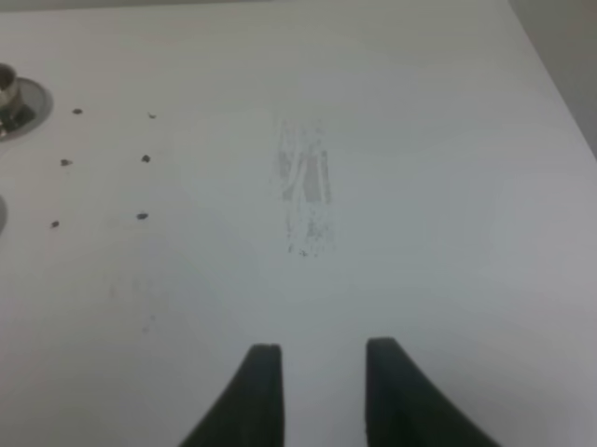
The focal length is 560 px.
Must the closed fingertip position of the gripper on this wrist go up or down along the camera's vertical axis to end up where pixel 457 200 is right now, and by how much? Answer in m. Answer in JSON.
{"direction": "up", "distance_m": 0.053}

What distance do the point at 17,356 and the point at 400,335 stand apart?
0.262 m

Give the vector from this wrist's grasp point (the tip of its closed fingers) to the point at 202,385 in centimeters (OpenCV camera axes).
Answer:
(-6.6, 7.3, 25.1)

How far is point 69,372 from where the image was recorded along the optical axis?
14.81 inches

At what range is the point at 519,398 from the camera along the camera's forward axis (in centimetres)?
36.4

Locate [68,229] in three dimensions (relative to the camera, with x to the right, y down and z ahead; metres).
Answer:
(-0.183, 0.002, 0.455)

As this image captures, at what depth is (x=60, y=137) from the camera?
52.5 centimetres

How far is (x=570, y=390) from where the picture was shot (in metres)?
0.099

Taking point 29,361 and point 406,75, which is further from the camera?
point 406,75

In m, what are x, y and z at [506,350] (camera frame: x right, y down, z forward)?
(0.142, 0.084, 0.385)

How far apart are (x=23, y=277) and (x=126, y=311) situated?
0.088 metres

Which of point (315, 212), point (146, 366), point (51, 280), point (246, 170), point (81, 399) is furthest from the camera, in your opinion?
point (246, 170)

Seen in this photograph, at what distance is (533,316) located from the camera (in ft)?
1.317

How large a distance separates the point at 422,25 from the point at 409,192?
25.8cm

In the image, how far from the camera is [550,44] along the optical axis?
0.605m

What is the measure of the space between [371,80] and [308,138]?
0.356 feet

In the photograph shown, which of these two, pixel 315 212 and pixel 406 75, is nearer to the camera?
pixel 315 212

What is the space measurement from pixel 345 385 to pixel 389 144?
9.32 inches

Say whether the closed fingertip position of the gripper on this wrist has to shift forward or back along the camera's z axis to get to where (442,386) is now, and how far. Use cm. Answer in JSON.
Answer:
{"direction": "forward", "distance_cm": 25.0}

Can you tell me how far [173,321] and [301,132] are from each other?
0.221 m

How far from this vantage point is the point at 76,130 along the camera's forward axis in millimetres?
531

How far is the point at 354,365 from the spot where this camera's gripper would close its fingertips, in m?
0.268

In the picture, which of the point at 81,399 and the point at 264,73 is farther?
the point at 264,73

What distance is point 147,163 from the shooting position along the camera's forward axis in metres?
0.503

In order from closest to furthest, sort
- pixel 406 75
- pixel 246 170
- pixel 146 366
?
pixel 146 366 < pixel 246 170 < pixel 406 75

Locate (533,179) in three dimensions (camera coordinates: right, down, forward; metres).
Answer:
(0.203, -0.041, 0.486)

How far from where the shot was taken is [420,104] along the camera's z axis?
1.807 feet
